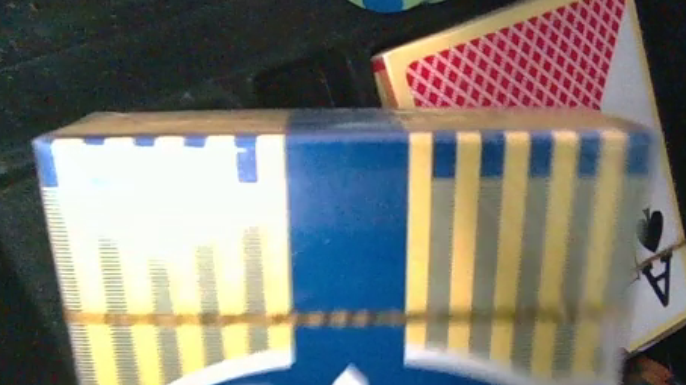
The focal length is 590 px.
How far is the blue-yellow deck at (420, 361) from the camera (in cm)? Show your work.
True size ≈ 6.2 cm
Endpoints: (77, 361), (621, 361)
Apparent size = 621 − 77 = 544 px
Distance from the camera = focal length × true size / apparent size = 590 × 6.2 / 544 = 6.7 cm
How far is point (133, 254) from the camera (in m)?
0.063
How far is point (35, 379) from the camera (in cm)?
11.4
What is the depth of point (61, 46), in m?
0.107
